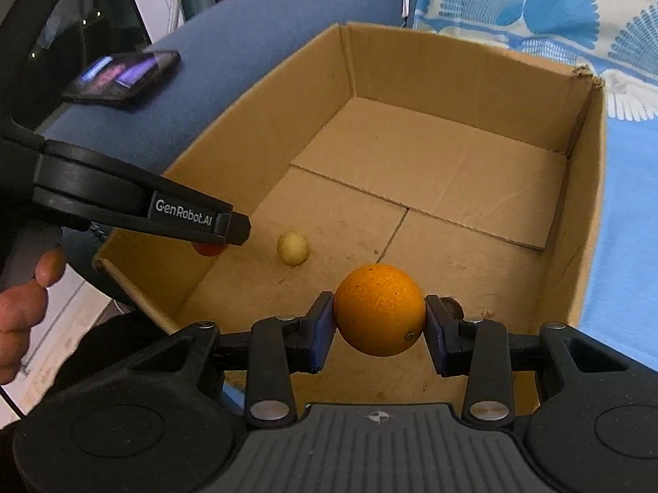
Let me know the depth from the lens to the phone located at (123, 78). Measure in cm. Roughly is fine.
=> I'd say 27 cm.
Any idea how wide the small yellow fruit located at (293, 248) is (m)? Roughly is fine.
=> Roughly 0.03 m.
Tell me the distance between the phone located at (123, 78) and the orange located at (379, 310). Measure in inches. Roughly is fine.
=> Looks like 13 in.
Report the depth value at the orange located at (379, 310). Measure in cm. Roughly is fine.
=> I'd estimate 12 cm.
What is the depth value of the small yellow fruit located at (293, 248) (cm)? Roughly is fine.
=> Estimated at 30 cm.
